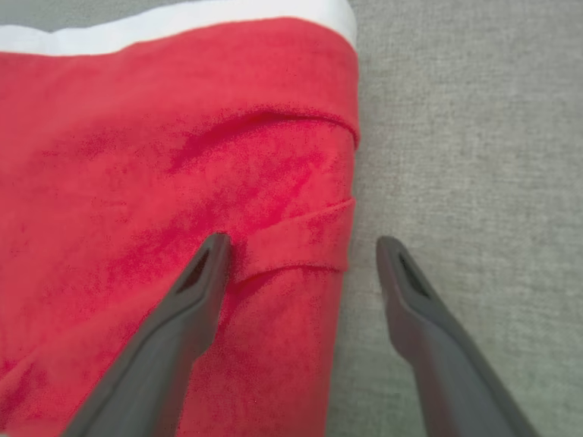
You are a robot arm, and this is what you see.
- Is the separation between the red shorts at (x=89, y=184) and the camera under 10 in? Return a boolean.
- true
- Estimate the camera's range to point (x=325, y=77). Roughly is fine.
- about 4 in
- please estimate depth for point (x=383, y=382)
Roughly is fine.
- about 4 in
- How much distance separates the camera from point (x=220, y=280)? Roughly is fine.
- about 4 in
